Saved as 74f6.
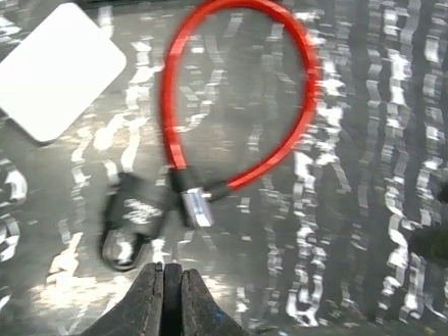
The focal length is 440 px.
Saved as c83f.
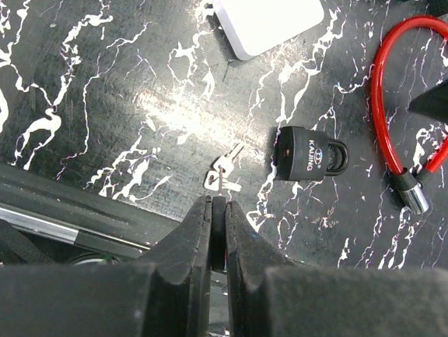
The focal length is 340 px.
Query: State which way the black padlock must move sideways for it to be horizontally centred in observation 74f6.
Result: Right
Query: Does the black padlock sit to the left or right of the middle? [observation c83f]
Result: Right
